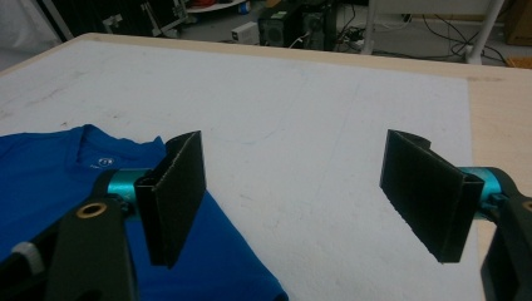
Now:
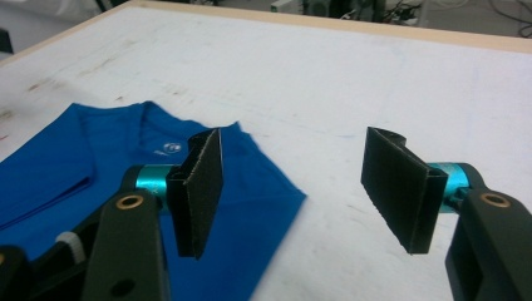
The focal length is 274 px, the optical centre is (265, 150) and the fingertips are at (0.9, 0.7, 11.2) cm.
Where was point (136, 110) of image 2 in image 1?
[76, 133]
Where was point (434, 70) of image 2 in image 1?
[328, 87]
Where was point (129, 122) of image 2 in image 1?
[70, 143]
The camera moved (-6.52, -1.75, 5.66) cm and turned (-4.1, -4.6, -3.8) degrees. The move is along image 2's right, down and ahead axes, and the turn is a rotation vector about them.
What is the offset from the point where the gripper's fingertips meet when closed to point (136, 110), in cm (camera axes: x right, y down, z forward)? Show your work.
Same point in image 1: (76, 133)
Lens distortion: small
With the camera's turn undone = (76, 133) rotated by (4.1, 4.6, 3.8) degrees = (107, 103)
Disparity in x = 107 - 136 = -29 px
Pixels from centre = 107 - 265 = -158 px
Depth = (focal length * move right - pixels from centre * move ahead) / disparity = (274 * (-6.52) - (-158) * 5.66) / (-29) = (-1786.48 - (-894.28)) / (-29) = -892.2 / (-29) = 30.8 cm
Right of the camera ~ -14.7 cm
Down from the camera ~ -4.4 cm
From the fingertips = (right, down, depth) - fingertips = (-14.7, -4.4, 30.8) - (0.9, 0.7, 11.2) = (-15.6, -5.1, 19.6) cm
Would closing now pinch that exact spot? no
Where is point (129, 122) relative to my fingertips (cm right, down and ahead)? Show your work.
Same point in image 1: (70, 143)
Lens distortion: small, but the parallax is too slight for a reliable depth
Depth by eye ~ 29.2 cm
Right of the camera = (x - centre x) * depth / focal length = (129 - 265) * 29.2 / 274 = -14.5 cm
Down from the camera = (y - centre y) * depth / focal length = (122 - 150) * 29.2 / 274 = -3.0 cm
From the fingertips = (right, down, depth) - fingertips = (-14.5, -3.0, 29.2) - (0.9, 0.7, 11.2) = (-15.4, -3.7, 18.0) cm
Would closing now pinch that exact spot? no
